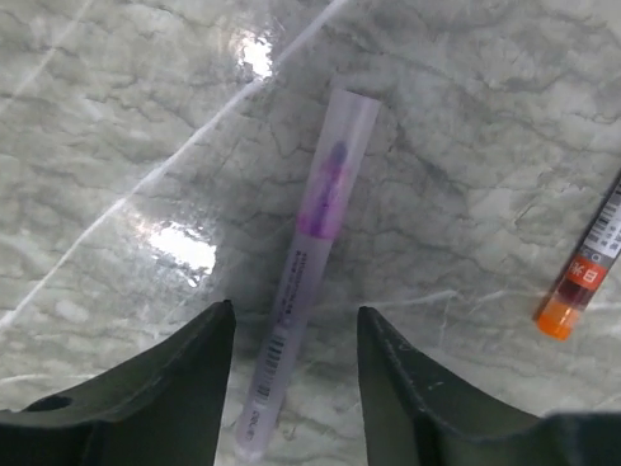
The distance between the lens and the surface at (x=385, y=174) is 0.140 m.
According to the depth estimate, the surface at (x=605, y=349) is 0.154 m from the camera.
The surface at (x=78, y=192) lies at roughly 0.143 m from the camera.
